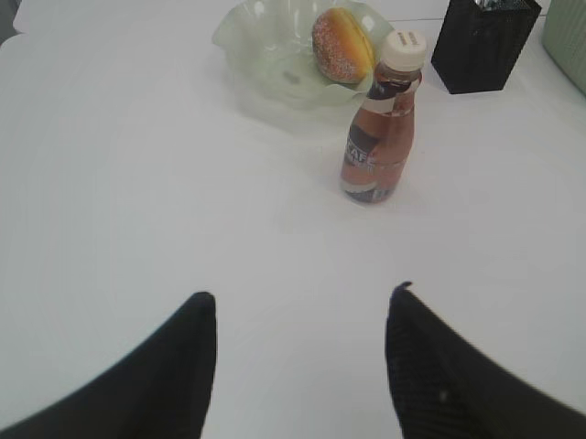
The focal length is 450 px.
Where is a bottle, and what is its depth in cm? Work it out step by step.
Position in the image: (379, 142)
Endpoints: (359, 110), (413, 122)
Size in the image = sqrt((413 - 359)**2 + (122 - 110)**2) = 55 px
Actual size ~ 4.7 cm
Depth = focal length * actual size / size in the image = 450 * 4.7 / 55 = 38.5 cm
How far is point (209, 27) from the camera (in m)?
0.632
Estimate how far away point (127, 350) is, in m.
0.355
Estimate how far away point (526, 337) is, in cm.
37.7
